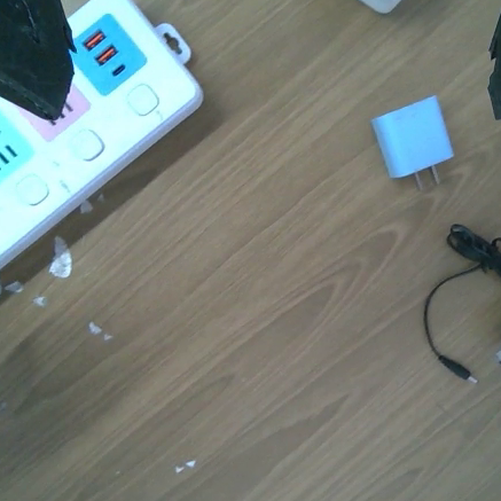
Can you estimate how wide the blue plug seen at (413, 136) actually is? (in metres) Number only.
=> 0.044
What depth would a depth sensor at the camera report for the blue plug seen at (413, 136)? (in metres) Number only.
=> 0.290
